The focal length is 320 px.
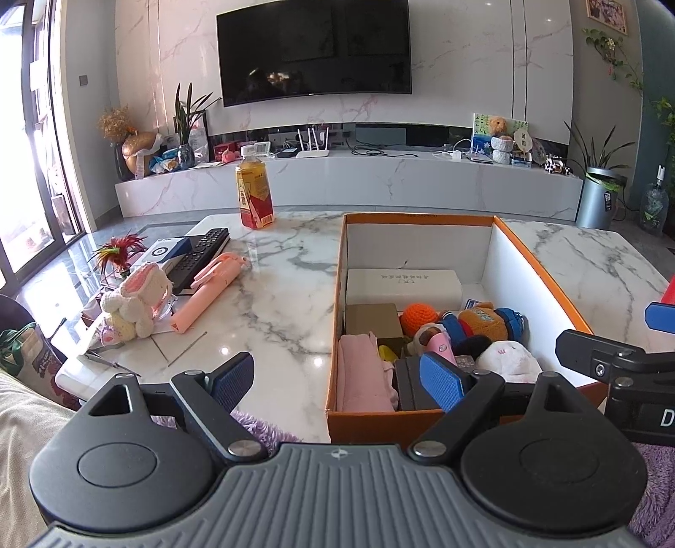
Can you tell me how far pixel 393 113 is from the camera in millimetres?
1734

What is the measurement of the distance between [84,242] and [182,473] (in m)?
2.725

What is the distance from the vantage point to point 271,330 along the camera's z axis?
40.7 cm

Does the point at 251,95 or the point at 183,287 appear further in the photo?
the point at 251,95

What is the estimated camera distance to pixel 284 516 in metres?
0.041

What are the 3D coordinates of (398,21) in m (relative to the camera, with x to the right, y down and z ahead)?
(0.339, -1.476, 1.304)

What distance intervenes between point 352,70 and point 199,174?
3.915ft

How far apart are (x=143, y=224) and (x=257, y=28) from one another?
5.146 ft

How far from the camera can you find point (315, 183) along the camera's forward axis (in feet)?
6.007

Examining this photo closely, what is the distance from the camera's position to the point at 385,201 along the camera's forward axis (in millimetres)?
1828

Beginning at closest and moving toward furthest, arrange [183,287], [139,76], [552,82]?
[183,287] → [552,82] → [139,76]

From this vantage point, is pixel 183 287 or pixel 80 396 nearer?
pixel 80 396

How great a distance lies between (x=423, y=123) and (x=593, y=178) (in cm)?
112.9

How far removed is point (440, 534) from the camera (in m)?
0.037

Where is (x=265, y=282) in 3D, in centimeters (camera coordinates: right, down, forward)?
(-11.5, 0.0, 49.3)

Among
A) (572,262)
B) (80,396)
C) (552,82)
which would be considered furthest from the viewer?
(552,82)

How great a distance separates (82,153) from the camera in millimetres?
1721

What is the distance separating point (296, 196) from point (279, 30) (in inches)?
42.88

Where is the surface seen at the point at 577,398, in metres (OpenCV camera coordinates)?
(0.072, 0.035, 0.070)

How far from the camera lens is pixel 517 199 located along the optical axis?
166.3 cm

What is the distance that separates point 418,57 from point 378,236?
68.78 inches

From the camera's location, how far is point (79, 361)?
34.7 centimetres
